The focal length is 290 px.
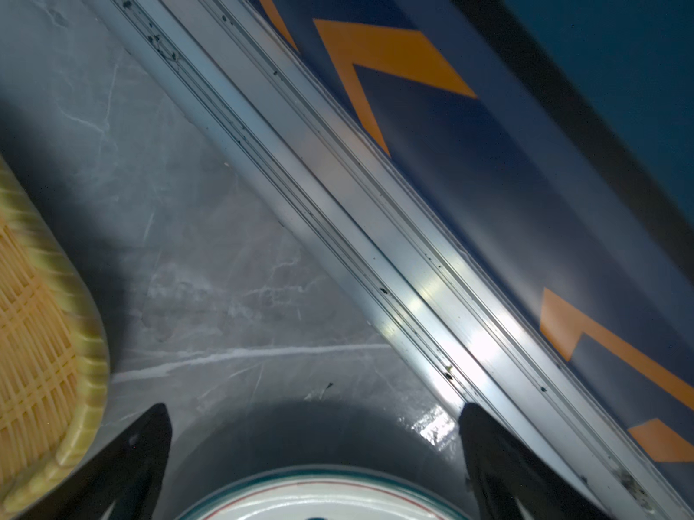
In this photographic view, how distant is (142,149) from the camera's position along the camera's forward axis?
0.428 feet

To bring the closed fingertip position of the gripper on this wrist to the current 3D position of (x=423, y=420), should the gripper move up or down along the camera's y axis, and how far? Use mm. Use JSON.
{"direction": "down", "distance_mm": 24}

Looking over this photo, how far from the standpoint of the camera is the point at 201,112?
0.136 m

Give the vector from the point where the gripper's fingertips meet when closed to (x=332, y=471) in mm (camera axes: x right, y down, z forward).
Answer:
(3, 37, 32)

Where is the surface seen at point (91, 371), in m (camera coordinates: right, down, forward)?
(-0.105, 0.043, 0.110)

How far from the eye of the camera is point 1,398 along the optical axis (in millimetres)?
121

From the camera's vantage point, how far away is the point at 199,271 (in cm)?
13.9

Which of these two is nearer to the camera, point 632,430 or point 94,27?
point 94,27

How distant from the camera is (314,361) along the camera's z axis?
14.6cm

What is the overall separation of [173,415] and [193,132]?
0.133m

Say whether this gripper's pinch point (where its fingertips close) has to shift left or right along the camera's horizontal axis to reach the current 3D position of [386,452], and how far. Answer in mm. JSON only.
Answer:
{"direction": "right", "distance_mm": 29}

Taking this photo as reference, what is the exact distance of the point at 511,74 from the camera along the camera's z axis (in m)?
0.082

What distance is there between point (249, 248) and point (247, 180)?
0.031 meters

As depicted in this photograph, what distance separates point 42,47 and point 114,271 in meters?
0.106

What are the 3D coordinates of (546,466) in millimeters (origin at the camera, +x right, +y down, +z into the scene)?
(46, 45, 75)

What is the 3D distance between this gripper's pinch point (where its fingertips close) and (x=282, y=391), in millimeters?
56

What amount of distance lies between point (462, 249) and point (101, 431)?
8.24 inches

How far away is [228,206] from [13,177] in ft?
0.284

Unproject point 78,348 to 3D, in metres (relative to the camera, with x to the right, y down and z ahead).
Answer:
(-0.109, 0.033, 0.108)

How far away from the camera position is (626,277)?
105 mm

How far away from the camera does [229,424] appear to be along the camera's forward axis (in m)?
0.145

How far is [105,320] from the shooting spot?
133 mm

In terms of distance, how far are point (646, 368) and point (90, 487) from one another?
0.629 feet

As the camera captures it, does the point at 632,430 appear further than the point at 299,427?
Yes
